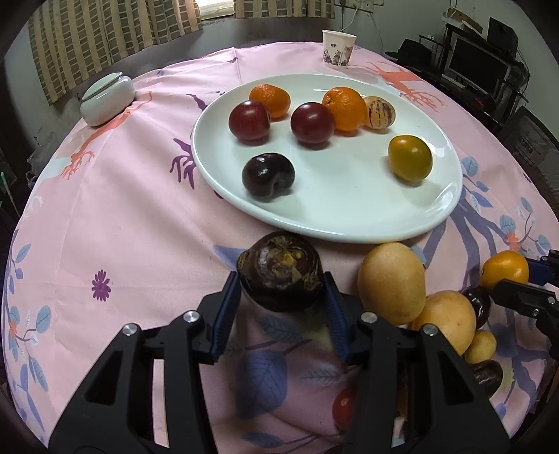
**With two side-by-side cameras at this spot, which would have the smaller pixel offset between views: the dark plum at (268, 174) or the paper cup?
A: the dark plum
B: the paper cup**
B

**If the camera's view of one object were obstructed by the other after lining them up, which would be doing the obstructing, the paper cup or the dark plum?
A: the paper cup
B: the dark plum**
B

